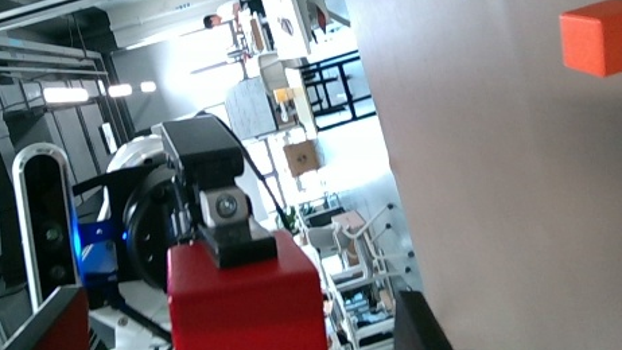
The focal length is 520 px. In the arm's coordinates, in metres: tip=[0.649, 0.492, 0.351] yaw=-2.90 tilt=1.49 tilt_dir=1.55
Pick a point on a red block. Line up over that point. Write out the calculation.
Red block: at (248, 333)
Where the gripper would land: (261, 297)
Gap right in the image ≈ 0.009 m (measured in the arm's xy plane; from this camera angle, the point appears left of the landing spot)
Gap up in the image ≈ 0.002 m
Image right, in the arm's axes = (cos(yaw), sin(yaw)) = (cos(-2.90), sin(-2.90)) = (-0.971, -0.239)
Image up, in the arm's axes = (-sin(yaw), cos(yaw)) = (0.239, -0.971)
Move = gap right × image right + gap up × image up = 0.009 × (-0.971, -0.239) + 0.002 × (0.239, -0.971) = (-0.008, -0.004) m
New position = tip + move = (0.649, 0.492) + (-0.008, -0.004) = (0.641, 0.488) m
Distance to move = √((-0.008)² + (-0.004)²) = 0.009 m
Lined up already (within 0.02 m)? 0.009 < 0.02, so yes
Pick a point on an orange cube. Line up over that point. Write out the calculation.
Orange cube: at (610, 35)
Where the gripper would land: (261, 297)
Gap right in the image ≈ -0.070 m (measured in the arm's xy plane; from this camera angle, the point appears right of the landing spot)
Gap up in the image ≈ -0.218 m (measured in the arm's xy plane; from this camera angle, the point appears above the landing spot)
Image right, in the arm's axes = (cos(yaw), sin(yaw)) = (cos(-2.90), sin(-2.90)) = (-0.971, -0.239)
Image up, in the arm's axes = (-sin(yaw), cos(yaw)) = (0.239, -0.971)
Move = gap right × image right + gap up × image up = -0.070 × (-0.971, -0.239) + (-0.218) × (0.239, -0.971) = (0.016, 0.228) m
New position = tip + move = (0.649, 0.492) + (0.016, 0.228) = (0.665, 0.720) m
Distance to move = √(0.016² + 0.228²) = 0.229 m
Lined up already (within 0.02 m)? 0.229 ≥ 0.02, so no
